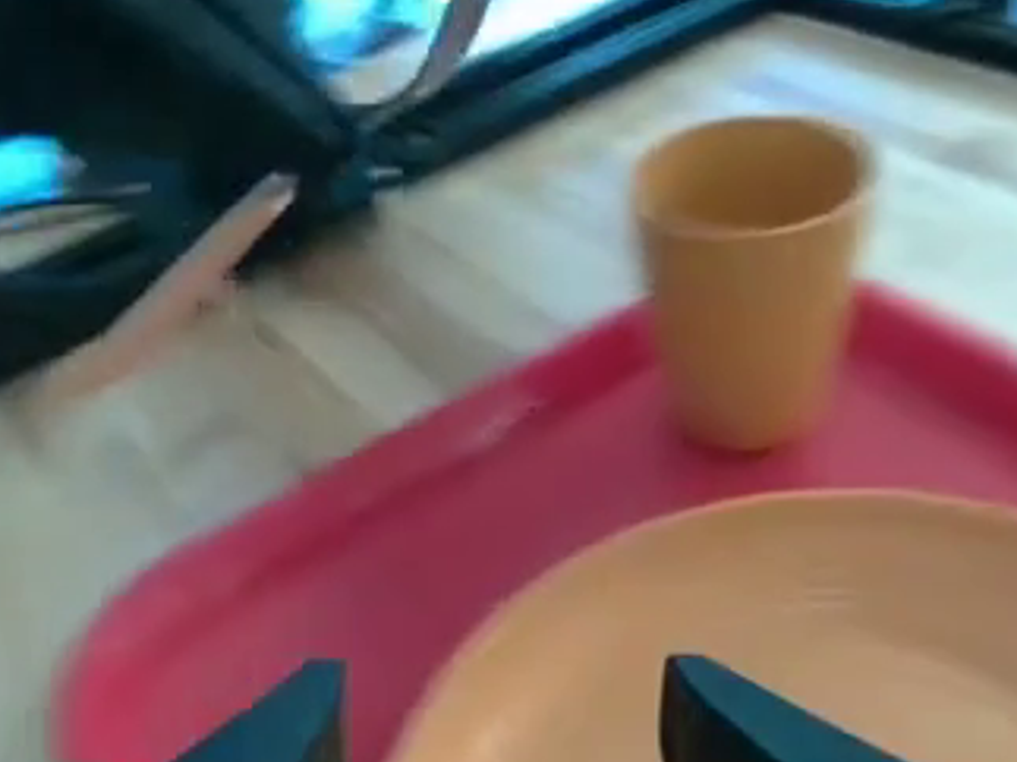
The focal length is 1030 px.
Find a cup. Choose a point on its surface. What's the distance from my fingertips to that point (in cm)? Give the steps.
Where the fingertips would meet: at (521, 698), depth ~ 10.9 cm
Cup: at (757, 184), depth ~ 36.5 cm
Ahead = object depth - fingertip depth = 36.5 - 10.9 = 25.6 cm
Right of the fingertips ~ 10.9 cm
Down from the fingertips ~ -14.0 cm
Distance = sqrt(ahead**2 + right**2 + down**2) = sqrt(25.6**2 + 10.9**2 + (-14.0)**2) = 31.1 cm
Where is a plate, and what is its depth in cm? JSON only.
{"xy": [974, 631], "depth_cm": 29.9}
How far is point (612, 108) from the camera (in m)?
0.610
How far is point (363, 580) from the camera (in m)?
0.379
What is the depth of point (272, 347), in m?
0.500
